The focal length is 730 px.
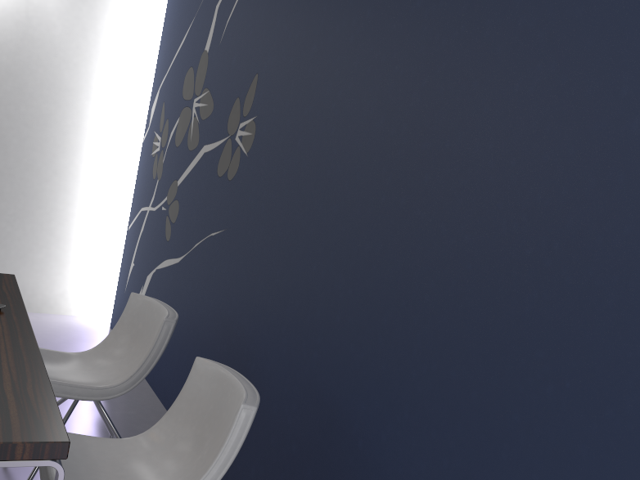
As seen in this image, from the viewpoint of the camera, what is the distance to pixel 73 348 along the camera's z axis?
5289 millimetres

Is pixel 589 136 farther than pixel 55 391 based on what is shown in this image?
No

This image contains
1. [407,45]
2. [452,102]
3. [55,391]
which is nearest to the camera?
[452,102]

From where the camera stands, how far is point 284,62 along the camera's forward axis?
11.4 feet

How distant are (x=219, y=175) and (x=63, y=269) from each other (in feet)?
8.54

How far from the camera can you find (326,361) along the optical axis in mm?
2731

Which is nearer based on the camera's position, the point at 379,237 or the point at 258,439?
the point at 379,237

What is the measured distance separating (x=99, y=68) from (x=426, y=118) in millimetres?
4327

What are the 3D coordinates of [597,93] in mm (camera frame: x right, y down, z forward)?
(667, -353, 1708)

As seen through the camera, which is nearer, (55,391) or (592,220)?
(592,220)

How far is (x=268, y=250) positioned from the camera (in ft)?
11.0

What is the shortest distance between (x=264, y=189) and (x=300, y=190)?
41 cm

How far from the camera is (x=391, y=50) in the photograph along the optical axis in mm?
2597

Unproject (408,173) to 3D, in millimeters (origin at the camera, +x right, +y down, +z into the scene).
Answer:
(295, -220, 2396)

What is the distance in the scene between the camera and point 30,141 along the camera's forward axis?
19.2ft

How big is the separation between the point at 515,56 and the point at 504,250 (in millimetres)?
549

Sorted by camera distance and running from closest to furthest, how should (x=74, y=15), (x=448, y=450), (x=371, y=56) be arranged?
1. (x=448, y=450)
2. (x=371, y=56)
3. (x=74, y=15)

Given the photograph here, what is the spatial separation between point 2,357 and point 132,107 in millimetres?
4066

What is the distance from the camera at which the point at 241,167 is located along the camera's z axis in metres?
3.82

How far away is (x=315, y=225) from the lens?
2.96 meters

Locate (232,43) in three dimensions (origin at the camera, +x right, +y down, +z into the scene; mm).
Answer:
(-511, -1144, 4228)

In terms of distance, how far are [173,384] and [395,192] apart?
242 cm

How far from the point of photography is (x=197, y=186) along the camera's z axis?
445 cm
